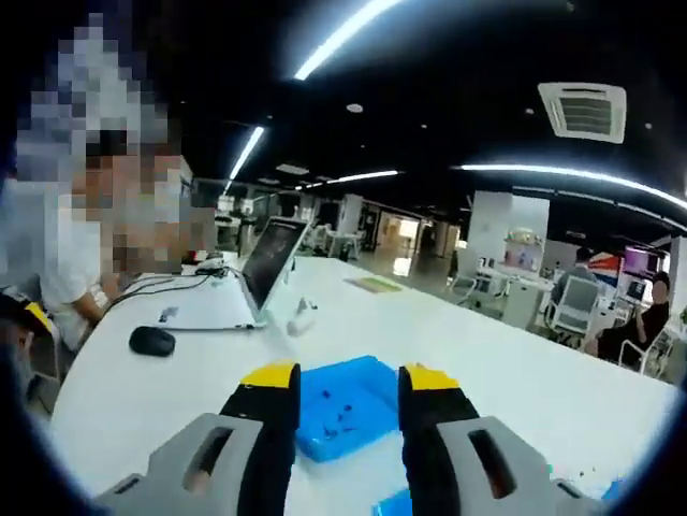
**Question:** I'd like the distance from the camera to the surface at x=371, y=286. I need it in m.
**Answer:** Close to 1.016 metres.

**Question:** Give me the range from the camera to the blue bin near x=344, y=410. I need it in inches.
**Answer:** Around 10.2 inches.

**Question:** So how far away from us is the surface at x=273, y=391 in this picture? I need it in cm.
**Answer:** 7.2 centimetres or so.

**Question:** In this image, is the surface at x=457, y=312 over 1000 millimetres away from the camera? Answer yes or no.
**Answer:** No

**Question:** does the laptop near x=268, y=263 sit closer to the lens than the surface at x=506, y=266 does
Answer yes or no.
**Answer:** Yes

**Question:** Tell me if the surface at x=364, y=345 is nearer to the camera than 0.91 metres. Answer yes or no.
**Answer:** Yes

